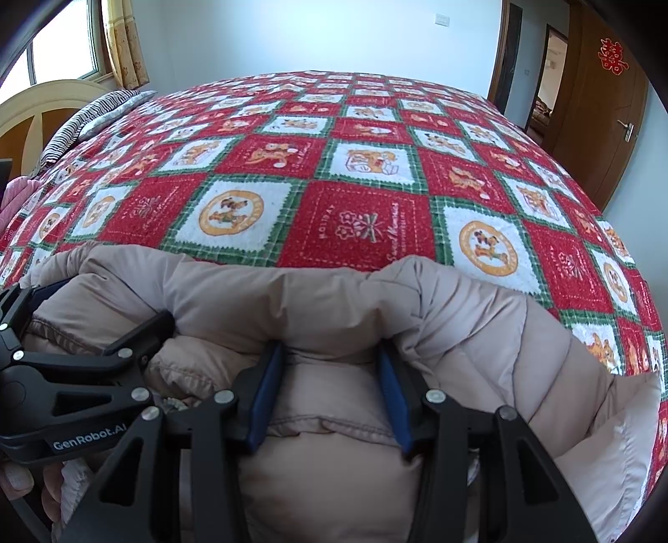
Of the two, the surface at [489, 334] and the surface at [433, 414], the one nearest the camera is the surface at [433, 414].
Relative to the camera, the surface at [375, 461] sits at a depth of 79 millimeters.
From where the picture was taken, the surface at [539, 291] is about 137 millimeters away.
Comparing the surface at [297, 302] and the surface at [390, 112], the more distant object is the surface at [390, 112].
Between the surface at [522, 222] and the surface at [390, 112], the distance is 284 millimeters.
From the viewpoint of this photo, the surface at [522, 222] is 179 millimeters away.
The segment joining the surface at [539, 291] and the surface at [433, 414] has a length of 143 millimeters.
